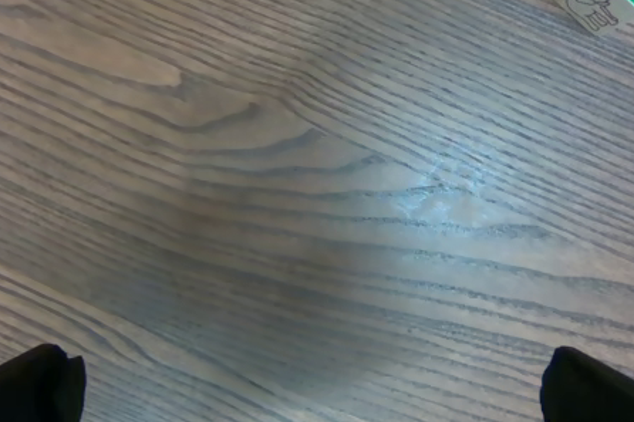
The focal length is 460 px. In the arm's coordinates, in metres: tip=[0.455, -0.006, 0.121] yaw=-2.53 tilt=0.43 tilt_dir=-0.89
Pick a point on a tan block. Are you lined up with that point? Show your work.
Tan block: pixel (593, 2)
Spot straight below the gripper: (303, 273)
Error right in the image ≈ 0.120 m
Error up in the image ≈ 0.120 m
Image right, in the arm's axes = (cos(yaw), sin(yaw)) = (cos(-2.53), sin(-2.53)) = (-0.819, -0.574)
Image up, in the arm's axes = (-sin(yaw), cos(yaw)) = (0.574, -0.819)
Move = error right × image right + error up × image up = 0.120 × (-0.819, -0.574) + 0.120 × (0.574, -0.819) = (-0.029, -0.167) m
Target = tip + move = (0.455, -0.006) + (-0.029, -0.167) = (0.426, -0.173) m
Distance to move = √((-0.029)² + (-0.167)²) = 0.169 m
Lined up (within 0.02 m)? 0.169 ≥ 0.02, so no
